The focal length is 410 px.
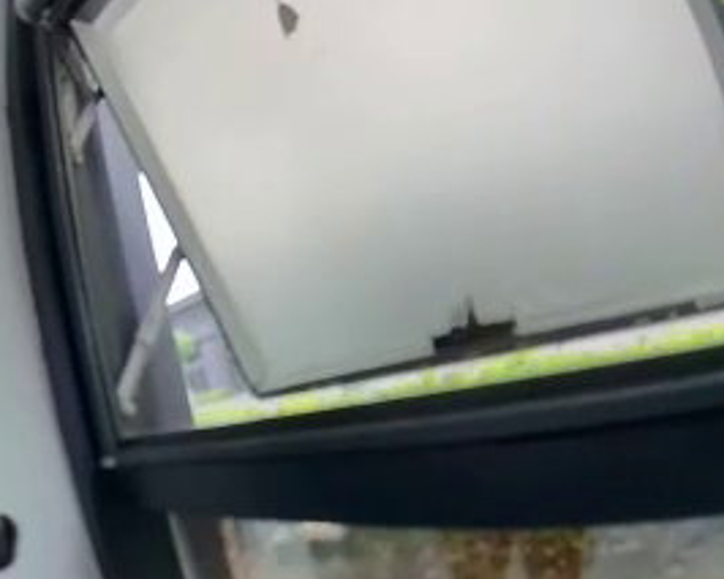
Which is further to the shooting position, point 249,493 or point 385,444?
point 249,493

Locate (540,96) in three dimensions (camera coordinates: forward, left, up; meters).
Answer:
(0.499, -0.216, 0.233)

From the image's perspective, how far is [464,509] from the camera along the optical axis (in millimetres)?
269

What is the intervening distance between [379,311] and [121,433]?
0.415 metres

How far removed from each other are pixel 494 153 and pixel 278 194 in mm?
306

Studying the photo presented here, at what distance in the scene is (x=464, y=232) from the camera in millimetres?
569

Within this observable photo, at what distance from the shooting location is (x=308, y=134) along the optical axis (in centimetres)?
59.6

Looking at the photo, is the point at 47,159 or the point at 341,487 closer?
the point at 341,487

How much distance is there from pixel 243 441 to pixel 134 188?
1.780 feet

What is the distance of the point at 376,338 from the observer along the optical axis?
650mm

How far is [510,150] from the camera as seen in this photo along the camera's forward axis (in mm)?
526

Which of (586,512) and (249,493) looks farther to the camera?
(249,493)

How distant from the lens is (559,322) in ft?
1.744

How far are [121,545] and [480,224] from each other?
652mm

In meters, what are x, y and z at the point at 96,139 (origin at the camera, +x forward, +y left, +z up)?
(0.610, 0.427, 0.281)

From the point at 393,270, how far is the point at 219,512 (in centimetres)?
40.6

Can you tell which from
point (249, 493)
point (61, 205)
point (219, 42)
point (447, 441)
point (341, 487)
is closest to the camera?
point (447, 441)

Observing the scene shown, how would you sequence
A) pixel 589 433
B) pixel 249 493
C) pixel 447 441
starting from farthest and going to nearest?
pixel 249 493 → pixel 447 441 → pixel 589 433

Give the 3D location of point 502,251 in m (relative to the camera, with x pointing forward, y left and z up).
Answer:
(0.558, -0.181, 0.052)

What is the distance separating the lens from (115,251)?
1.901 feet

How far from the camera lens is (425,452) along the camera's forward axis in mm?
276

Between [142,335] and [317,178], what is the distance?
13.66 inches

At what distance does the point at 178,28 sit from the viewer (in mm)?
599
